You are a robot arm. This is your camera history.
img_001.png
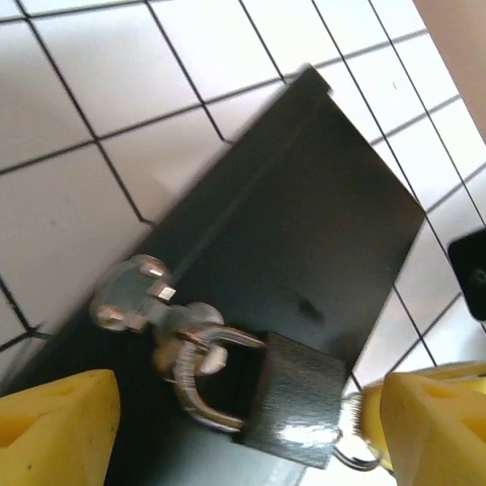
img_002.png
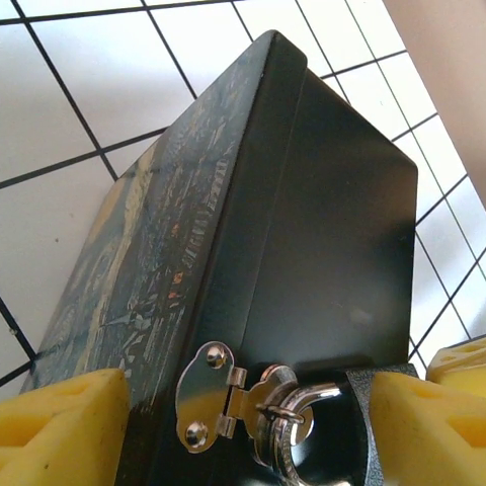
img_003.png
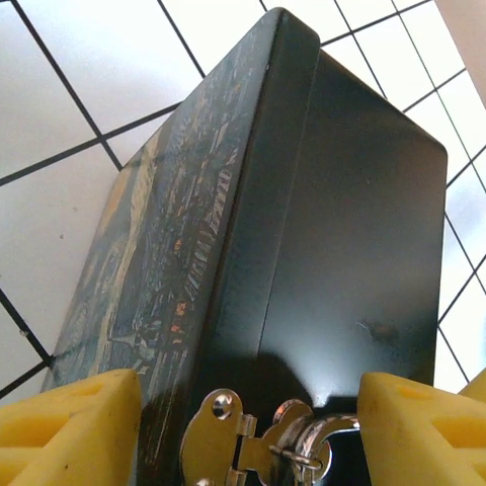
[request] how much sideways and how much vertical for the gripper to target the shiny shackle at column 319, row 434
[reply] You'd go 0.6 inches to the right and 0.3 inches down.
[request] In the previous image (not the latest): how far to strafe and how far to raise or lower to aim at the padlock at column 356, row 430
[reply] Adjust 1.2 inches to the right and 0.9 inches down.
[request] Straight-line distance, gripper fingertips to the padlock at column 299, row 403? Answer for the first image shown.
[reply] Around 1.3 inches, I'd say.
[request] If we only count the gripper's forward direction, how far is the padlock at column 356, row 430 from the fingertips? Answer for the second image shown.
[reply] Roughly 0.3 inches.
